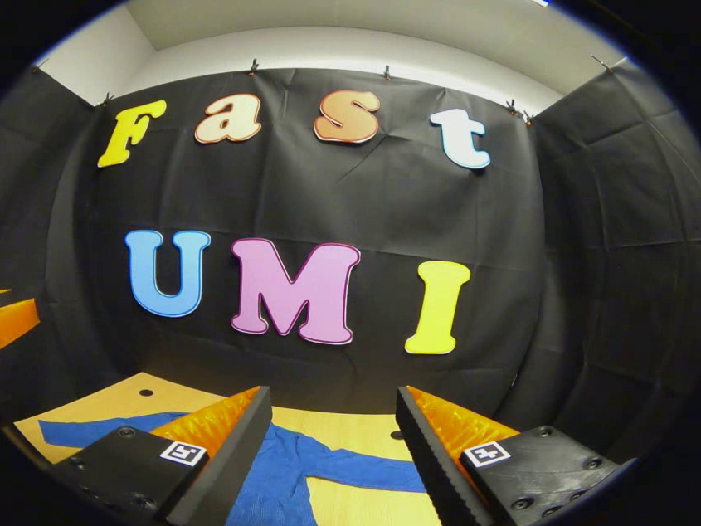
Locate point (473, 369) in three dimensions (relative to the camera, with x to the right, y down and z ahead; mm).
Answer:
(418, 397, 762)

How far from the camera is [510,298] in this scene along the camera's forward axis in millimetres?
778

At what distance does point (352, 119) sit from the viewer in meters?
0.769

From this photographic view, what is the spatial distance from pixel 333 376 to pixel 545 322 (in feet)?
2.554

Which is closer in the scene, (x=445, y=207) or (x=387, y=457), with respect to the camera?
(x=387, y=457)

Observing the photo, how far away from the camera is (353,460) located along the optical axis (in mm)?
514

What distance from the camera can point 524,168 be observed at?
0.827 meters

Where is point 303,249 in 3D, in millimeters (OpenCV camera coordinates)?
(-128, -43, 718)

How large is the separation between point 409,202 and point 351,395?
0.699 metres

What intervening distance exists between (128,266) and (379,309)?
859 mm

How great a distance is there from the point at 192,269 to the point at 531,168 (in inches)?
51.31

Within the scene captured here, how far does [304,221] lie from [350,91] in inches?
23.08

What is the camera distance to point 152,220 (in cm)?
69.1

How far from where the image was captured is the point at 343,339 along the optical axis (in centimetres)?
71.8

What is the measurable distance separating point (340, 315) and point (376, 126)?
0.686 meters

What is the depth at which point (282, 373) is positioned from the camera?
2.426 feet

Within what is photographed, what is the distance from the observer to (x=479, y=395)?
76.1cm

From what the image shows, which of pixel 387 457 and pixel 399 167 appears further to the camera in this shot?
pixel 399 167

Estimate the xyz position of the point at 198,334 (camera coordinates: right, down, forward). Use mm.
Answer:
(-483, 259, 726)

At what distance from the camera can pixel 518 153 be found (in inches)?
32.66
